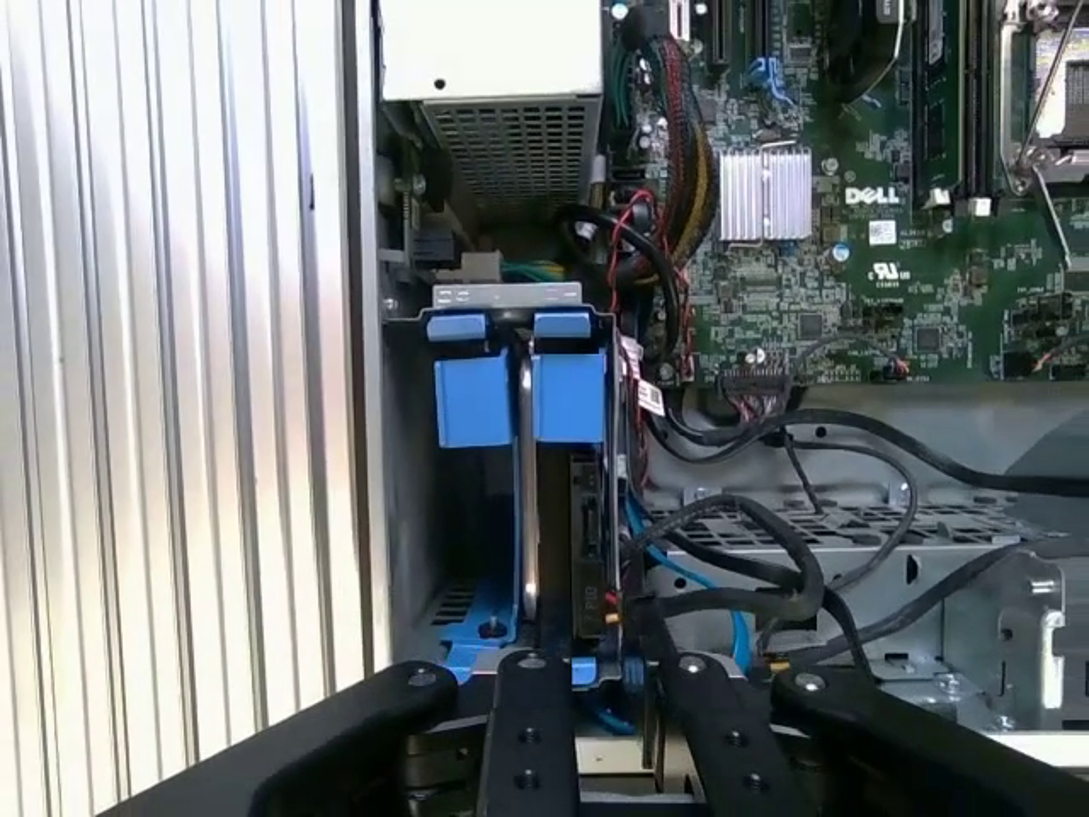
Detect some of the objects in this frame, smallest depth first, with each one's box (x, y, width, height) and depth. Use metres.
black cable: [786, 540, 303, 126], 0.238 m
black cable: [795, 441, 126, 150], 0.259 m
black cable: [643, 37, 55, 229], 0.264 m
black cable: [555, 204, 126, 147], 0.273 m
black cable: [650, 37, 68, 230], 0.273 m
black cable: [553, 204, 121, 85], 0.274 m
silver heatsink: [720, 146, 92, 96], 0.327 m
black cable: [786, 332, 114, 59], 0.328 m
green motherboard: [659, 2, 430, 383], 0.335 m
black cable: [664, 391, 81, 57], 0.341 m
black cable: [647, 414, 76, 51], 0.342 m
corrugated metal panel: [0, 0, 364, 815], 0.359 m

